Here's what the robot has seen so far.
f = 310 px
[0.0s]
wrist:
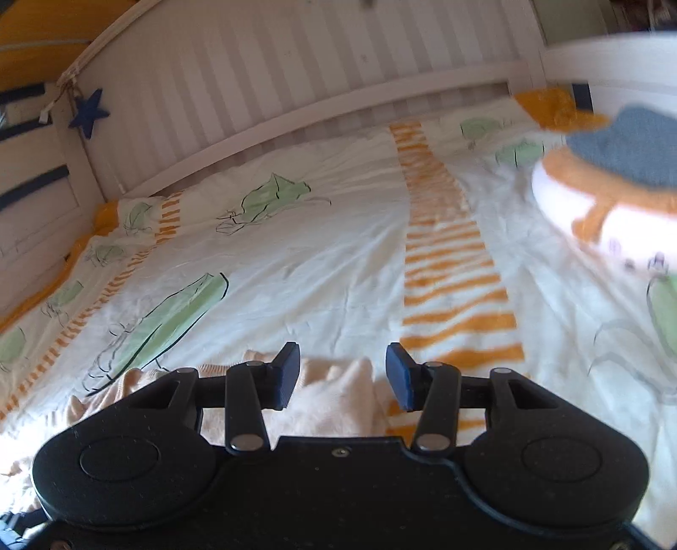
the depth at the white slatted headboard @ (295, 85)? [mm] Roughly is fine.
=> 948
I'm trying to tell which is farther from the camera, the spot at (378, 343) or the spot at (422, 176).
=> spot at (422, 176)
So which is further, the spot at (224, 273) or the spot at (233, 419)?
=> spot at (224, 273)
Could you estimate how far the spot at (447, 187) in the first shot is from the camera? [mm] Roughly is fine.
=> 547
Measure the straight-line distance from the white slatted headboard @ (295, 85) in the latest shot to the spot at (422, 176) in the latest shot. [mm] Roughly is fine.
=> 638
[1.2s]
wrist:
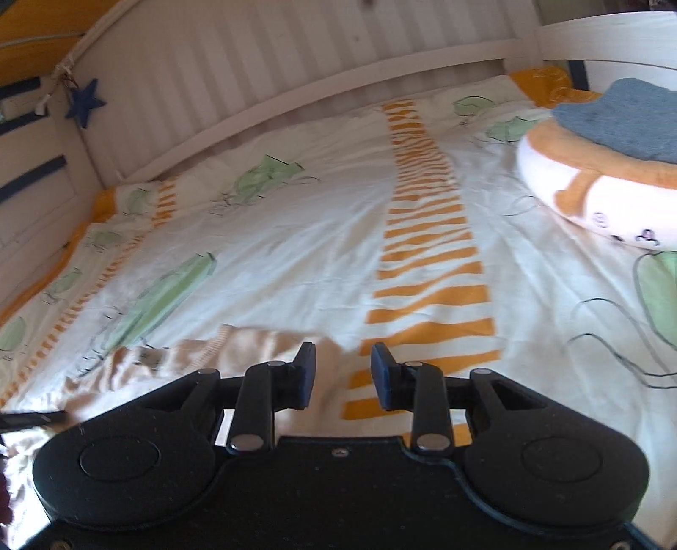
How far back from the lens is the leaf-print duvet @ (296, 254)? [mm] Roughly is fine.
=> 388
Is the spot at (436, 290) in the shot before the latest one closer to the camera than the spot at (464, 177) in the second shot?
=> Yes
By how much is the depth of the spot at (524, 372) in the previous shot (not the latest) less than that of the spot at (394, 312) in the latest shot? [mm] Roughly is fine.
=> 66
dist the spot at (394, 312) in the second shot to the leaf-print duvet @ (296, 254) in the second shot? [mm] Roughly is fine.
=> 181
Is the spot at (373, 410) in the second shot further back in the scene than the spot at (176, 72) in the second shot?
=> No
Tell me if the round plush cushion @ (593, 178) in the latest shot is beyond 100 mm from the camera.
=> Yes
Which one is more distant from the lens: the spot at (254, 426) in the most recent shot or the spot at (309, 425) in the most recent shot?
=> spot at (309, 425) in the most recent shot
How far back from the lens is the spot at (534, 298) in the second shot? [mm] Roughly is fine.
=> 195
